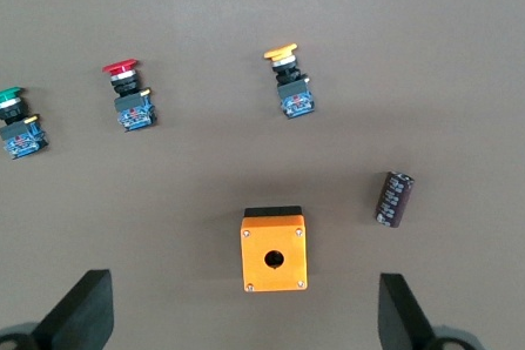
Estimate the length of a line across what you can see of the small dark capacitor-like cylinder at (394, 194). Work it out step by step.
Real size ≈ 6.7 cm
Opposite edges: (384, 225), (402, 173)
Apparent size = √((402 − 384)² + (225 − 173)²) = 55 px
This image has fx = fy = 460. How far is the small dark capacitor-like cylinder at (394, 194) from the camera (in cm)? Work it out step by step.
Depth = focal length × real size / apparent size = 460 × 6.7 / 55 = 56.0 cm
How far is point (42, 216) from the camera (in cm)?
56.4
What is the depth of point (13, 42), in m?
0.526
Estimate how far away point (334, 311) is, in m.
0.590
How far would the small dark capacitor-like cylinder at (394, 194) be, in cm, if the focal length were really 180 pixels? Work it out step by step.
Depth = focal length × real size / apparent size = 180 × 6.7 / 55 = 21.9 cm
